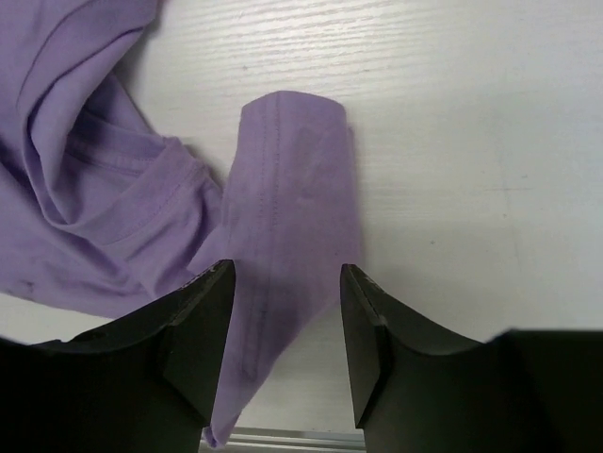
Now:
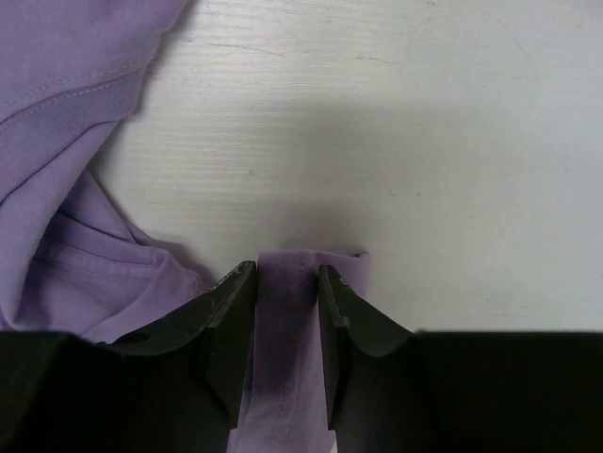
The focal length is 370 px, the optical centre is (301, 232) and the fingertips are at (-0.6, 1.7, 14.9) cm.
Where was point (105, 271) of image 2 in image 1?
[129, 167]
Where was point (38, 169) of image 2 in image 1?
[79, 64]
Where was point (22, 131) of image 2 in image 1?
[70, 33]
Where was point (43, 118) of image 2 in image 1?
[85, 22]
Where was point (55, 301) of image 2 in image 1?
[88, 191]
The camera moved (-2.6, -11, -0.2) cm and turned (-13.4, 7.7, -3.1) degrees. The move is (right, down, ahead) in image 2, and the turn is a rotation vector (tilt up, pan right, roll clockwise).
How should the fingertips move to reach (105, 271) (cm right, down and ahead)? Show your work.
In image 1: (129, 167)
Lens distortion: small
With the camera's turn undone = (129, 167) rotated by (13.4, -7.7, 3.1) degrees = (54, 50)
Parallax in y = 50 − 271 = -221 px
Pixels from centre = 50 − 232 = -182 px
Depth = (focal length × move down − pixels from centre × move ahead) / parallax = (370 × (-11) − (-182) × (-0.2)) / (-221) = (-4070 − 36.4) / (-221) = -4106.4 / (-221) = 18.6 cm
Right of the camera = (x − centre x) × depth / focal length = (105 − 301) × 18.6 / 370 = -9.9 cm
Down from the camera = (y − centre y) × depth / focal length = (271 − 232) × 18.6 / 370 = 2.0 cm
From the fingertips = (right, down, depth) − fingertips = (-9.9, 2.0, 18.6) − (-0.6, 1.7, 14.9) = (-9.3, 0.3, 3.7) cm
Is that point where the fingertips would close? no
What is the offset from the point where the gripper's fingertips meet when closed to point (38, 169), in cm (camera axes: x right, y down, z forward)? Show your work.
In image 1: (79, 64)
Lens distortion: small
With the camera's turn undone = (79, 64) rotated by (13.4, -7.7, 3.1) degrees = (-27, -100)
Parallax in y = -100 − 169 = -269 px
Pixels from centre = -100 − 232 = -332 px
Depth = (focal length × move down − pixels from centre × move ahead) / parallax = (370 × (-11) − (-332) × (-0.2)) / (-269) = (-4070 − 66.4) / (-269) = -4136.4 / (-269) = 15.4 cm
Right of the camera ≈ -11.1 cm
Down from the camera ≈ -2.6 cm
From the fingertips = (right, down, depth) − fingertips = (-11.1, -2.6, 15.4) − (-0.6, 1.7, 14.9) = (-10.5, -4.3, 0.5) cm
Is that point where the fingertips would close? no
